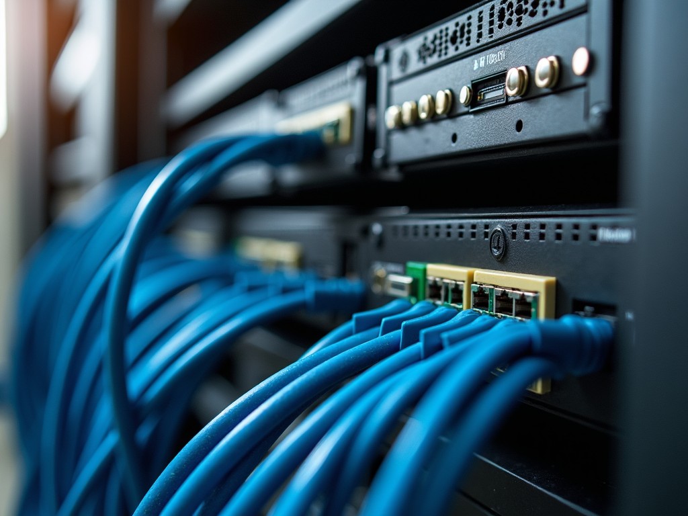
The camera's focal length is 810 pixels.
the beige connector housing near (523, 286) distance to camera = 258 mm
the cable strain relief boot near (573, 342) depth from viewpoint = 225 mm
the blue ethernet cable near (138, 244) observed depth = 318 mm
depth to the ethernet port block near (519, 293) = 261 mm
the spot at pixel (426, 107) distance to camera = 303 mm
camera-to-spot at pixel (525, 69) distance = 259 mm
